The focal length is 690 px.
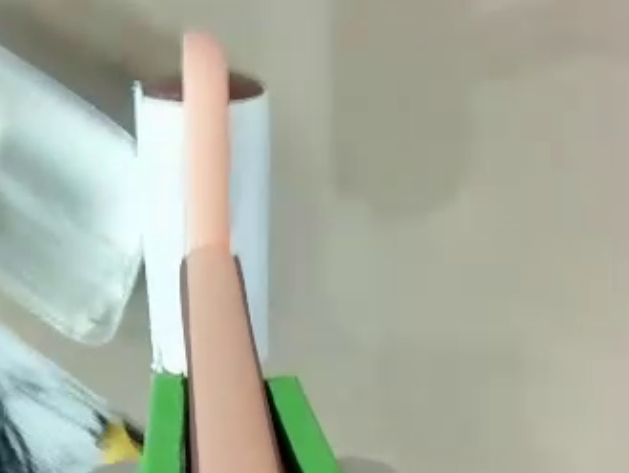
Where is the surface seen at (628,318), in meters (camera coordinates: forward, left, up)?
(0.303, -0.149, -0.038)

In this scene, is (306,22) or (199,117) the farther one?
(306,22)

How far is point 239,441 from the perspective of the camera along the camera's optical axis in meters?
0.132

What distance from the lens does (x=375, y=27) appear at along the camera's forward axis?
0.286 m

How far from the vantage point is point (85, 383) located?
46.4 centimetres

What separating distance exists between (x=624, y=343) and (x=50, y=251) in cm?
31.2

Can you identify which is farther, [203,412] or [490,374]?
[490,374]

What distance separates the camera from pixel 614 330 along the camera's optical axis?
308 mm

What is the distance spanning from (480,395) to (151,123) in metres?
0.228

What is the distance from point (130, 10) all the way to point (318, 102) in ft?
0.345

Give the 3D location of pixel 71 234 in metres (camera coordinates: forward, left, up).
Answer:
(0.381, 0.139, 0.001)

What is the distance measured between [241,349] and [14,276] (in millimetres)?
260

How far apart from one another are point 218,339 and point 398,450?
26.0 centimetres

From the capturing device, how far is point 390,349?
0.358 meters

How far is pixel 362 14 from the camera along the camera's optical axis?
28.5 cm

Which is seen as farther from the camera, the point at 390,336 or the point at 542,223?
the point at 390,336

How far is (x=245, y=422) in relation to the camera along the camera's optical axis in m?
0.136

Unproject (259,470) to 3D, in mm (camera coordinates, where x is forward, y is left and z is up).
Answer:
(126, 10, -44)

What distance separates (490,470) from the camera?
37.2 cm

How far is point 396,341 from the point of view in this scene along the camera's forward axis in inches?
13.98

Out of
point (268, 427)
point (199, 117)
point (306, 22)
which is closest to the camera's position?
point (268, 427)

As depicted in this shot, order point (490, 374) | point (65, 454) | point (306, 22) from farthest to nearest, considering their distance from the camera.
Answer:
1. point (65, 454)
2. point (490, 374)
3. point (306, 22)

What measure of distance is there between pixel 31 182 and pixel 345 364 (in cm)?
20.5
